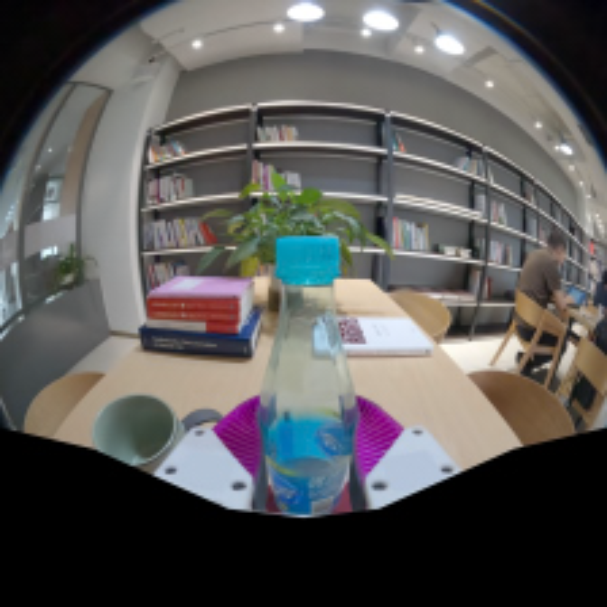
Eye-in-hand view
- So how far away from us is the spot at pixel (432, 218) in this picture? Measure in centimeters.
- Around 188.4 centimeters.
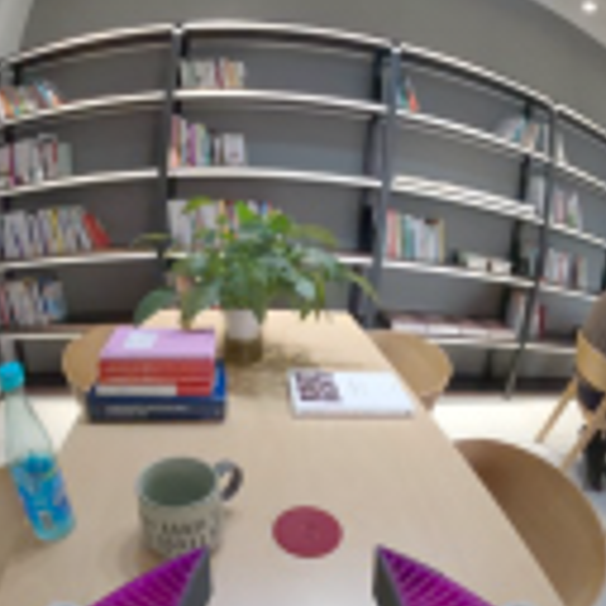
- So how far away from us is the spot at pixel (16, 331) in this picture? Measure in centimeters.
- Around 196.0 centimeters.
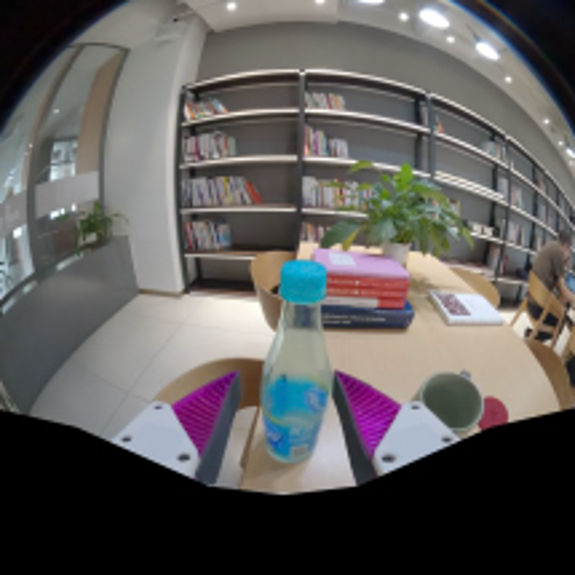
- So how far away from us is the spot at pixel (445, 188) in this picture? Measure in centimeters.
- Around 168.9 centimeters.
